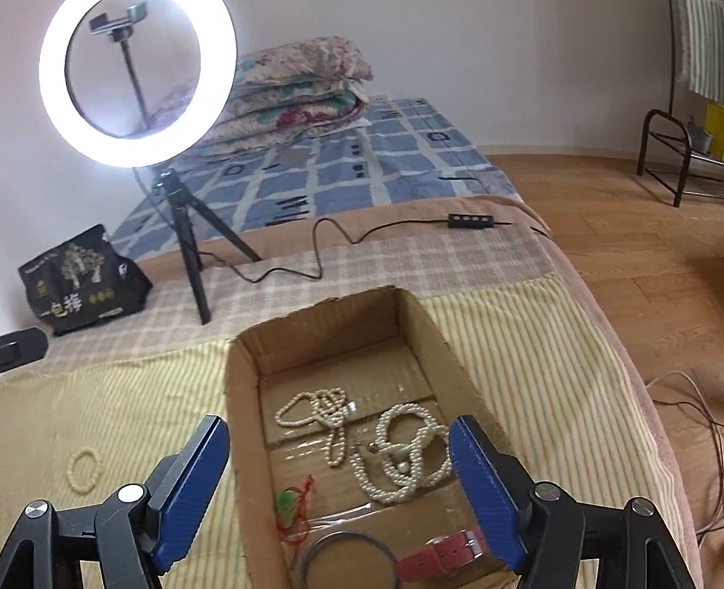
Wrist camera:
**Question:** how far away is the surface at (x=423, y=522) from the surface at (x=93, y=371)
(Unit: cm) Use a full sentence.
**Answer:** The distance separating the surface at (x=93, y=371) and the surface at (x=423, y=522) is roughly 45.7 cm.

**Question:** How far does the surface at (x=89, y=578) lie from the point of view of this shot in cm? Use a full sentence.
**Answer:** The surface at (x=89, y=578) sits 18.1 cm from the camera.

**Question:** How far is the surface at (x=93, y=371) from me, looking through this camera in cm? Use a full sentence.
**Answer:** The surface at (x=93, y=371) is at a depth of 38.9 cm.

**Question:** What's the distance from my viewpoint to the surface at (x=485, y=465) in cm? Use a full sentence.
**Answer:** From the look of it, the surface at (x=485, y=465) is 8.2 cm from the camera.

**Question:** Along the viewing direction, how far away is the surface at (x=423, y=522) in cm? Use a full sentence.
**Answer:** From the viewpoint of this photo, the surface at (x=423, y=522) is 21.8 cm away.

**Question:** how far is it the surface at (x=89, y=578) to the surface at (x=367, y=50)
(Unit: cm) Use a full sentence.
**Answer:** Measured point to point, the surface at (x=89, y=578) and the surface at (x=367, y=50) are 171.1 cm apart.

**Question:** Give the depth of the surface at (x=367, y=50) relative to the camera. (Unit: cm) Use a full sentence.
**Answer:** The camera is separated from the surface at (x=367, y=50) by 126.3 cm.

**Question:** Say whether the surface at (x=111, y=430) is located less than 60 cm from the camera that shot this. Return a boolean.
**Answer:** True

